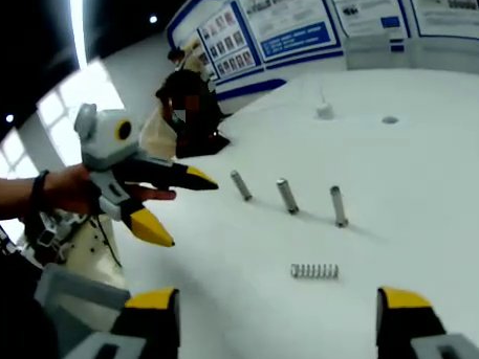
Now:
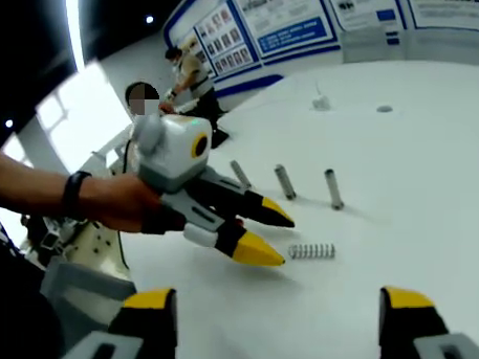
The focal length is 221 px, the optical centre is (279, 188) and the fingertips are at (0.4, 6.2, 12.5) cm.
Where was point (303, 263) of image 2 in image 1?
[305, 282]
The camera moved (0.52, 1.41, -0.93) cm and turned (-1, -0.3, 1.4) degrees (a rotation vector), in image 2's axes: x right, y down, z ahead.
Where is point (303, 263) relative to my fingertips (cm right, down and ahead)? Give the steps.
In image 1: (305, 282)
Lens distortion: too large to triangulate
Depth ≈ 23.5 cm
Right of the camera ≈ 2.7 cm
Down from the camera ≈ 8.4 cm
From the fingertips = (right, down, depth) - fingertips = (2.7, 8.4, 23.5) - (0.4, 6.2, 12.5) = (2.3, 2.2, 11.0) cm
Would closing now pinch that exact spot? no
